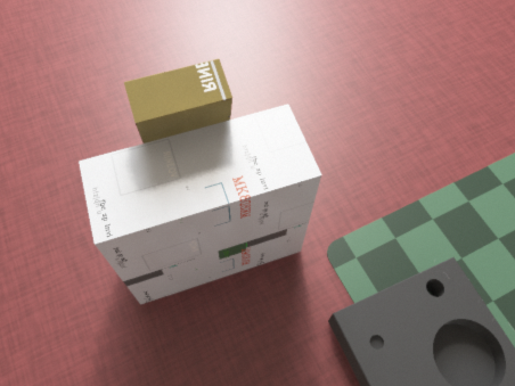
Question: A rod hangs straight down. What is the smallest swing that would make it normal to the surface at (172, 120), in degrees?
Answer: 78

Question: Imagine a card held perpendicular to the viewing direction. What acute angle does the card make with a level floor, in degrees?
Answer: 27

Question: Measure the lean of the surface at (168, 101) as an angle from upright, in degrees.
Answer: 77

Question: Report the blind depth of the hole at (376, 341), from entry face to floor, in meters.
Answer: 0.003

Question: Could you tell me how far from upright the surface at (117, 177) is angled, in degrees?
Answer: 90

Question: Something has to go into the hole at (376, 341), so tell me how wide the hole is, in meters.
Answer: 0.008

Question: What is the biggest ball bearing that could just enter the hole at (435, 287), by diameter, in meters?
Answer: 0.011

